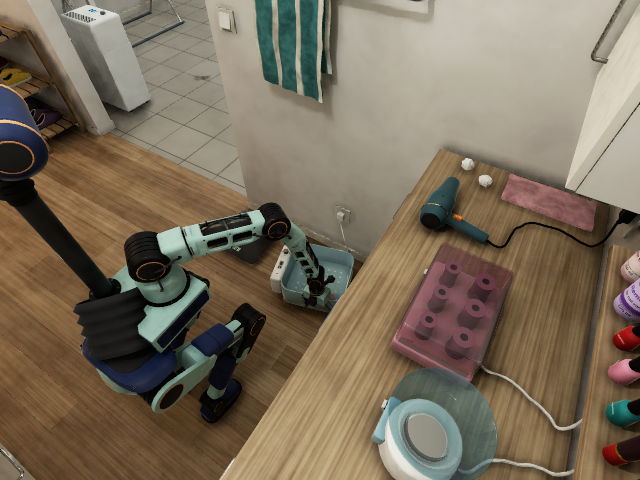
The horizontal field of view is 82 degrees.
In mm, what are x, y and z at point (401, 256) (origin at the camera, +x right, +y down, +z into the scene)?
(216, 44, 980)

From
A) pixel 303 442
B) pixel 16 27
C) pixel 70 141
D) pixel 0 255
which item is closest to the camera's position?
pixel 303 442

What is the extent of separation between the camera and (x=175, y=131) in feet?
9.156

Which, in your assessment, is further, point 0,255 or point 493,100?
point 0,255

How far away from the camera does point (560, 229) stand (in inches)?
40.53

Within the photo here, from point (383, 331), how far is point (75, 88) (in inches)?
106.12

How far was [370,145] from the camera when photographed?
145.8 centimetres

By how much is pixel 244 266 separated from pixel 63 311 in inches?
35.76

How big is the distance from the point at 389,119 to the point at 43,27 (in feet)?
7.270

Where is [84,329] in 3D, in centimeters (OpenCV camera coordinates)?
(-66.3, 25.2, 103.8)

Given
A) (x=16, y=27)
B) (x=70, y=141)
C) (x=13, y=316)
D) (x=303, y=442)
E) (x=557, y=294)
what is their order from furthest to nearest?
(x=70, y=141) > (x=16, y=27) > (x=13, y=316) > (x=557, y=294) > (x=303, y=442)

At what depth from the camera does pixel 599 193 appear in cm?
62.2

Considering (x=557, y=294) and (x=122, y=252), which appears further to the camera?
(x=122, y=252)

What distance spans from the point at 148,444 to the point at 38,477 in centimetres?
40.0

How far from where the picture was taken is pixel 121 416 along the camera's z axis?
5.025ft

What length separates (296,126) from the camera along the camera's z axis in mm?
1605

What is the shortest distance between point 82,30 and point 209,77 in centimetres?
101.6

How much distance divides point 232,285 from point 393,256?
1170 millimetres

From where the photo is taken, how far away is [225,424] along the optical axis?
59.50 inches

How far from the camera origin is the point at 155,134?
276.6 cm

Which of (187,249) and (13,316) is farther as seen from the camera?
(13,316)

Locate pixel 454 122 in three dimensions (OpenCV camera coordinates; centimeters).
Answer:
(44.0, -38.5, 120.8)

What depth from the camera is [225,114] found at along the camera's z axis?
2932 mm
